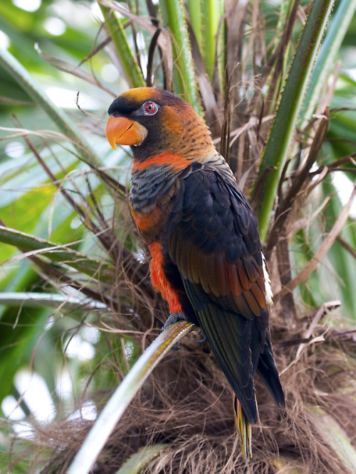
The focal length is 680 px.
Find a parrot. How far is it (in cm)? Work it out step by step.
Pixel: (200, 238)
Edges: (140, 87), (251, 454)
Size in pixels = sqrt((251 - 140)^2 + (454 - 87)^2) = 383 px
Physical size: about 24.0 cm
Depth = focal length * physical size / size in pixels = 680 * 24.0 / 383 = 42.6 cm
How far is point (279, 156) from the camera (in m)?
0.455
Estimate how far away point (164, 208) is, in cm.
42.8
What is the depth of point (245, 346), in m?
0.402
